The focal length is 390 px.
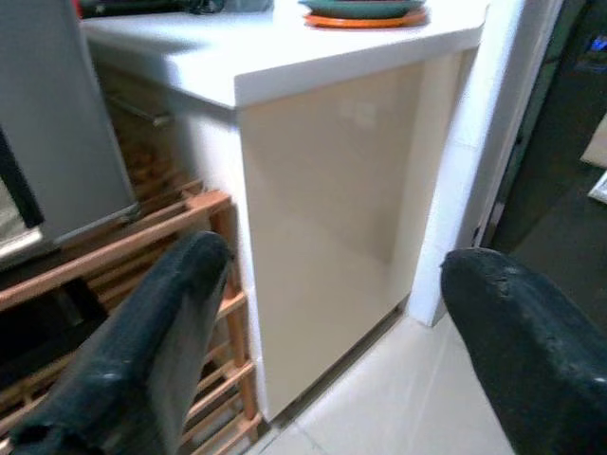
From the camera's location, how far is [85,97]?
34.5cm

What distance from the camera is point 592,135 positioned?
0.77m

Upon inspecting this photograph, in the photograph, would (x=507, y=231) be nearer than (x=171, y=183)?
No

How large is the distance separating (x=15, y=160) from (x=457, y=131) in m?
0.76

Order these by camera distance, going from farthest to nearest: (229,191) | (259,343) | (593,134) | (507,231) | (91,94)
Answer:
(507,231) → (593,134) → (259,343) → (229,191) → (91,94)

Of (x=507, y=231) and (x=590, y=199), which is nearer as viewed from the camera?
(x=590, y=199)

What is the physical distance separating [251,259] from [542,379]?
0.49 m

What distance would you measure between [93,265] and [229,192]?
184 millimetres

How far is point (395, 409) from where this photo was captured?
911 mm

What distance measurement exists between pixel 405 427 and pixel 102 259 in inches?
31.07

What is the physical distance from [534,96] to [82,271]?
34.92 inches

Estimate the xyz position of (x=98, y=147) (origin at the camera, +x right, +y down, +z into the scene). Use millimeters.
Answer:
(-197, -73, 368)

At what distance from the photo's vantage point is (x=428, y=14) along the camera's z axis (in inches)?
27.06

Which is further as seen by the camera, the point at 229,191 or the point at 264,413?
the point at 264,413

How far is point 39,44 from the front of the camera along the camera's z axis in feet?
1.00

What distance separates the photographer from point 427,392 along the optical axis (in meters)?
0.94

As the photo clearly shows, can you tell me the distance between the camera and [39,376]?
47.2cm

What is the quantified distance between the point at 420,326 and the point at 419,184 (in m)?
0.48

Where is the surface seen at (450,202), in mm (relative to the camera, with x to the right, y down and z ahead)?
(341, -48, 879)

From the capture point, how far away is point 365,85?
0.55m

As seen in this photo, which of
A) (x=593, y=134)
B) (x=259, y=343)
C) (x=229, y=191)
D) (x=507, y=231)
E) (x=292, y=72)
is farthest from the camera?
(x=507, y=231)

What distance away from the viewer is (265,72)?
0.40 m

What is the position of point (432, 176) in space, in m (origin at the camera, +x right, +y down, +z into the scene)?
(0.289, -0.103, 0.851)
